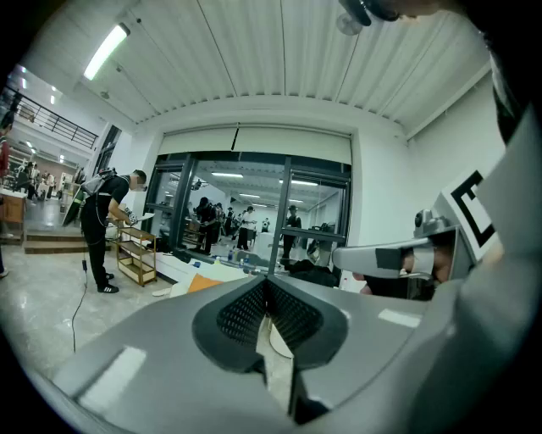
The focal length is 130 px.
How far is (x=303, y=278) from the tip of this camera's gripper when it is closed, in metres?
1.437

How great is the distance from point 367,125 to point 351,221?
1.422 meters

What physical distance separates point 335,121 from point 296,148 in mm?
672

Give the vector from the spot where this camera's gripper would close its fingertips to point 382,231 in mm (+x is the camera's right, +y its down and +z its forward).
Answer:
(1318, 126, 1098)

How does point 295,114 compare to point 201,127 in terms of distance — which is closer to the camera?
point 295,114

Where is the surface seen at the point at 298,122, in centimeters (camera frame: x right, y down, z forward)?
(42.0, -135.2, 157.1)

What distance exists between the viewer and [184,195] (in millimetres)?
1936

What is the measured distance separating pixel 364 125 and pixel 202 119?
2.489 m

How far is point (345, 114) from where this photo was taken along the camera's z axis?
4.477ft

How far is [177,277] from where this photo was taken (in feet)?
4.782

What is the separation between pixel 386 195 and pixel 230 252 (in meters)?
2.370

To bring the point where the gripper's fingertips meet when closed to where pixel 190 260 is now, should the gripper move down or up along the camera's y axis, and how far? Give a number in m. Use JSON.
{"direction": "down", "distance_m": 0.589}

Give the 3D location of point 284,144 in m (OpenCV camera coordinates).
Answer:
(0.222, -1.016, 1.657)

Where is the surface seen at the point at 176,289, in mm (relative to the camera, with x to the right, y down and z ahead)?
(-919, 725, 1004)

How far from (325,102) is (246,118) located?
3.867ft

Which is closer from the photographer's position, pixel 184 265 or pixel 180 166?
pixel 184 265

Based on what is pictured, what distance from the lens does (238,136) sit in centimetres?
175.2

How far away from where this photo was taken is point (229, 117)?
5.331ft

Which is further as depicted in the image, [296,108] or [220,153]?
[220,153]

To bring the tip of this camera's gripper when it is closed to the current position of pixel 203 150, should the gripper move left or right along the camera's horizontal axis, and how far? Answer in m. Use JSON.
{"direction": "left", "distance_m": 1.057}

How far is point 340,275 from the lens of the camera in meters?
1.491

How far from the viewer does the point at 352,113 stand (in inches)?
53.18

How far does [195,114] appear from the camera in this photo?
162.0 centimetres

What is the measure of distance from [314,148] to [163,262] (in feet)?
8.871

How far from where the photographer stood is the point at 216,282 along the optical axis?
1.119 m
